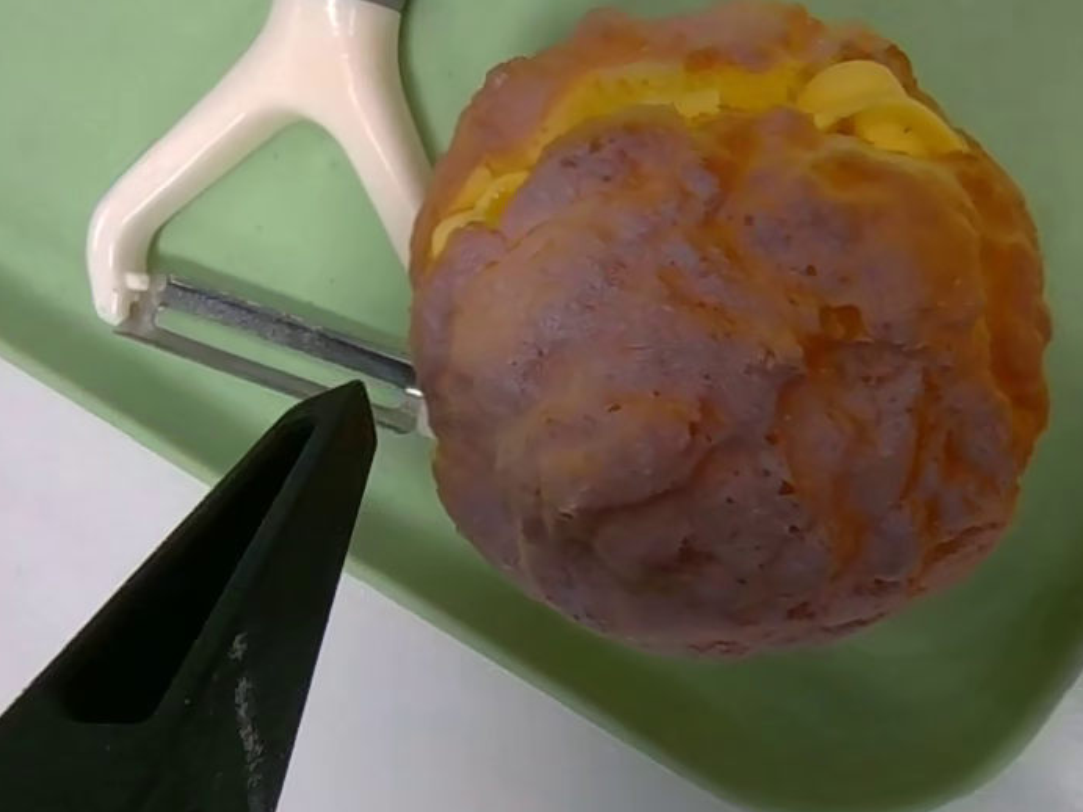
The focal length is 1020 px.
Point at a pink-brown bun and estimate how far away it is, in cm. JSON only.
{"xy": [742, 326], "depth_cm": 9.3}
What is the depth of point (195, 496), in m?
0.176
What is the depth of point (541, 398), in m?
0.099
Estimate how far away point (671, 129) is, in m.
0.100
